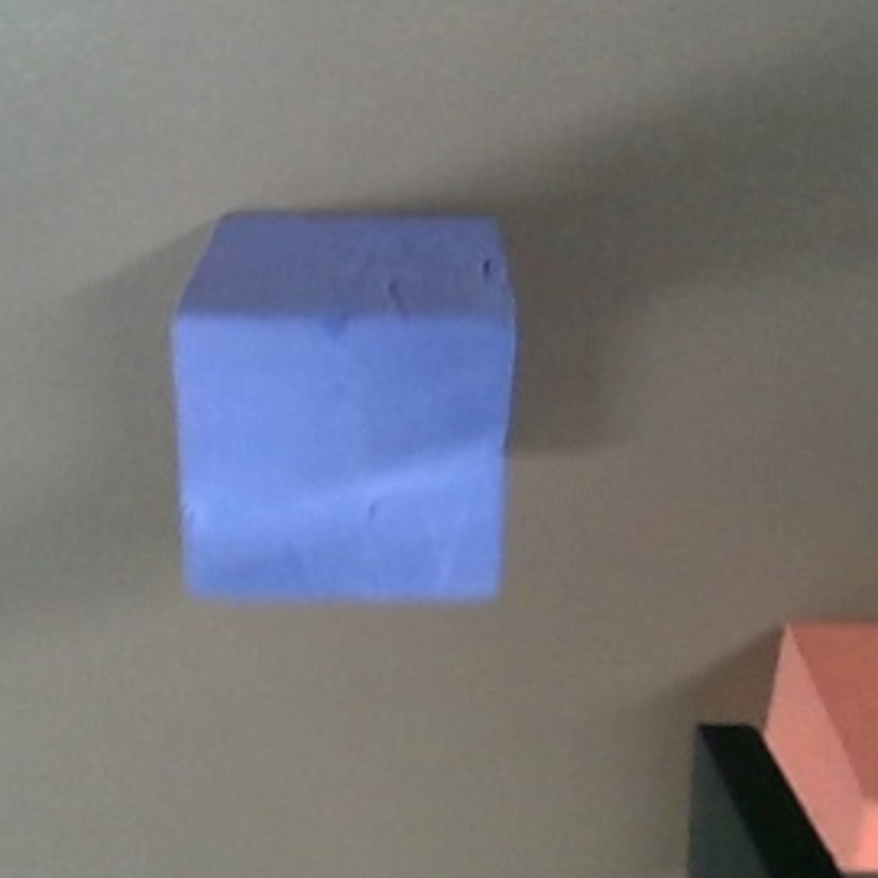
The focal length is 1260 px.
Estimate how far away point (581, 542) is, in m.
0.30
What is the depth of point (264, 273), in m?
0.24
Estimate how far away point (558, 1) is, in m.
0.26
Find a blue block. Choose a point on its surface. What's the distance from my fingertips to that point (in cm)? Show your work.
Where the fingertips would meet: at (323, 786), depth ≈ 16.4 cm
Blue block: at (345, 345), depth ≈ 22.0 cm
Forward = object depth − fingertip depth = 22.0 − 16.4 = 5.6 cm
Right of the fingertips ≈ 0.0 cm
Down from the fingertips ≈ -5.6 cm
Straight-line distance = √(forward² + right² + down²) = √(5.6² + 0.0² + (-5.6)²) = 7.9 cm
